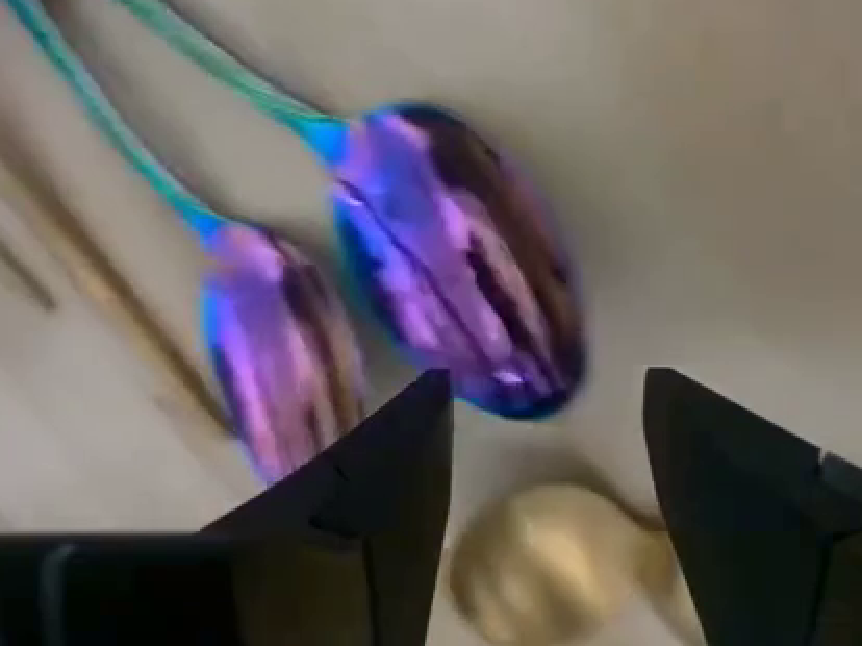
Horizontally in the photo, is the path from the teal handle at column 26, row 3 to the iridescent spoon at column 275, row 317 to the right or to the left? Answer: Right.
Considering only the image's vertical axis, to reach the gold spoon at column 552, row 561, which way does the teal handle at column 26, row 3 need to move? Answer: Down.
If the iridescent spoon at column 275, row 317 were picked up and set down at the gold spoon at column 552, row 561, which way would it have moved across the image: left or right? Answer: Right.
